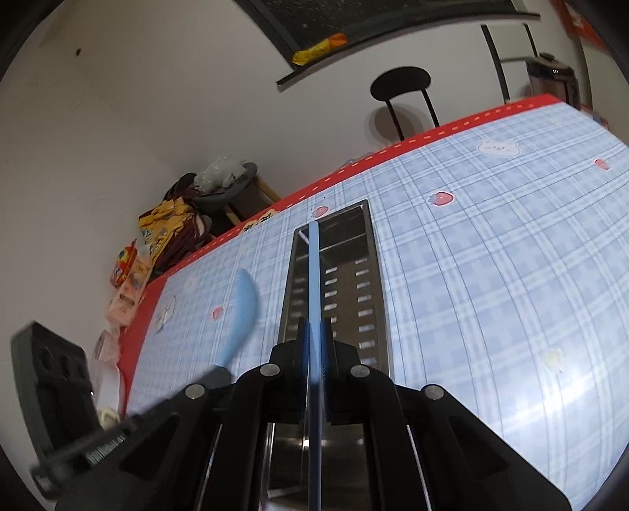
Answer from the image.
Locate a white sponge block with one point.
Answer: White sponge block not found
What's the length of the vector from pixel (163, 111) to pixel (348, 412) in cm? Digits only.
Answer: 136.9
Checking: how far is pixel (234, 149) from pixel (247, 275) in cm? Digits only.
Answer: 94.1
